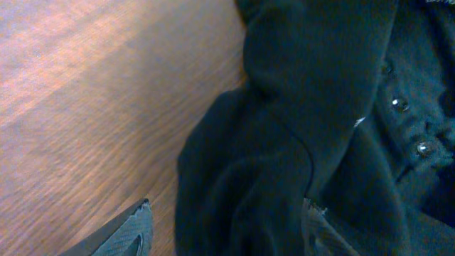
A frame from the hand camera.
I need to center on the small round button at (400, 104). Shift left or right?
=> Right
Robot, how far forward along the approach axis is the small round button at (400, 104) from your fingertips in centimeters?
=> 10.6 centimetres
